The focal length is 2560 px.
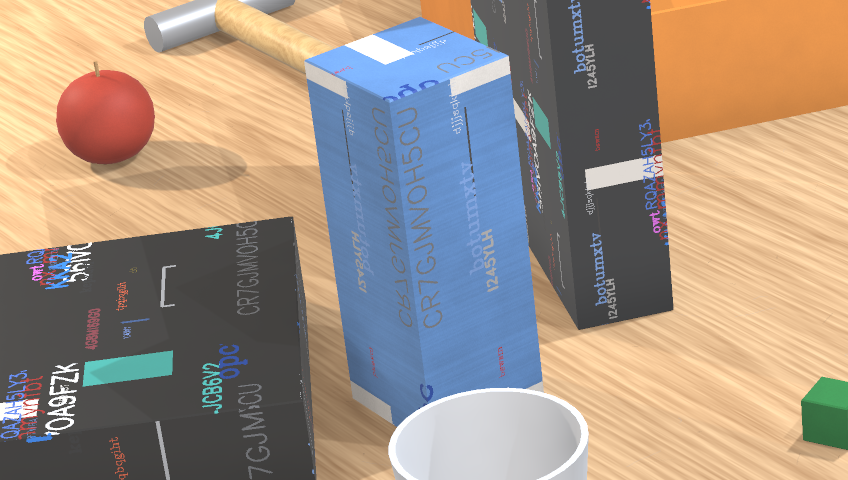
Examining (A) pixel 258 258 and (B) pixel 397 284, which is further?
(A) pixel 258 258

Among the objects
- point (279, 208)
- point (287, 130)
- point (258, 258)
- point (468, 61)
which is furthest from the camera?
point (287, 130)

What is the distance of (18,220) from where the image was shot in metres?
1.59

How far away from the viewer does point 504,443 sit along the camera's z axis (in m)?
1.13

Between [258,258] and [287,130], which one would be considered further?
[287,130]

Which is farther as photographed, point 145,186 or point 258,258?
point 145,186

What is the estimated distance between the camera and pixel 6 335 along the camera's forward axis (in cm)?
134.0

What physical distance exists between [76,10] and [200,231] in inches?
20.35

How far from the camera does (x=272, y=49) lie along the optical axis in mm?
1750

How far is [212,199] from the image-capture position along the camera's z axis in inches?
62.36

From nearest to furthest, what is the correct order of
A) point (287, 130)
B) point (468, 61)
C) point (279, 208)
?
point (468, 61)
point (279, 208)
point (287, 130)

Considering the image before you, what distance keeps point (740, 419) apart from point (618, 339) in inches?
4.24

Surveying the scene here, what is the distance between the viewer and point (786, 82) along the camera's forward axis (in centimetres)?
158.5

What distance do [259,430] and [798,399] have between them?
0.28m

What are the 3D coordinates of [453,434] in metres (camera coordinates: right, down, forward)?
(0.013, 0.085, 1.122)

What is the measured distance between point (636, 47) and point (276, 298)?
0.750ft

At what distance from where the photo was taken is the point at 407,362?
128.4 centimetres

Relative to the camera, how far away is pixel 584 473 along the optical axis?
1.08 metres

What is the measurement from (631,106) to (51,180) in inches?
18.03

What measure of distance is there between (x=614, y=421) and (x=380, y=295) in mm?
136

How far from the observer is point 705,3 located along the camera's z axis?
61.05 inches

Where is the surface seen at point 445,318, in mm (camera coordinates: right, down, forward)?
(11, 39, 1269)

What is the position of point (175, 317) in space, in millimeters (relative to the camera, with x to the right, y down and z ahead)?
(-130, 40, 1337)
